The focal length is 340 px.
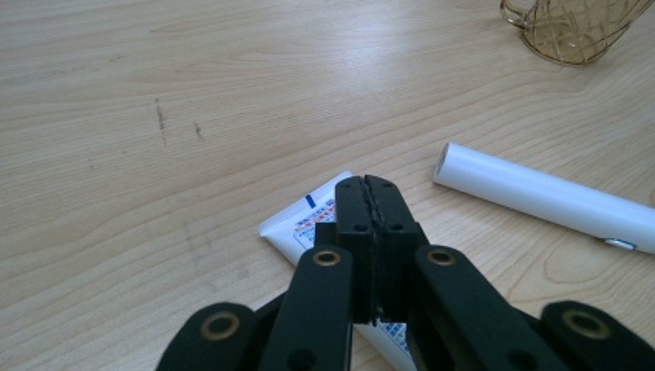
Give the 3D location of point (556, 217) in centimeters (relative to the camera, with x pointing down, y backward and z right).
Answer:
(1.7, -18.5, 12.7)

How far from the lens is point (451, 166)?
18.7 centimetres

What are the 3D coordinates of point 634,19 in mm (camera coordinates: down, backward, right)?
(-126, -253, 232)

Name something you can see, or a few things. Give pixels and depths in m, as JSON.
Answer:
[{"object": "toothbrush handle", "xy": [539, 201], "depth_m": 0.183}]

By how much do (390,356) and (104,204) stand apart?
166 millimetres

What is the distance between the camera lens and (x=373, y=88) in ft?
0.818

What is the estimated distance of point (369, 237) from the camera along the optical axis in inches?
3.05

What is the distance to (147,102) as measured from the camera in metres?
0.226

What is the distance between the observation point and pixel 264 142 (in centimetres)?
21.4

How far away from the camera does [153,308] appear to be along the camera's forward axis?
0.512ft

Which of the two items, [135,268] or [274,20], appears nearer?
[135,268]

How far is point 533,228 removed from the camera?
19.4cm

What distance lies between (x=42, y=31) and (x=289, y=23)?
0.192m

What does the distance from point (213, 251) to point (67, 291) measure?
0.068 metres

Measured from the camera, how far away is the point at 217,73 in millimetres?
247

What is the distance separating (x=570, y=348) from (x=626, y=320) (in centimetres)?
16.8

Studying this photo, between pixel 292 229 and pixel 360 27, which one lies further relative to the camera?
pixel 360 27

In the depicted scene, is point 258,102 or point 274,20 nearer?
point 258,102
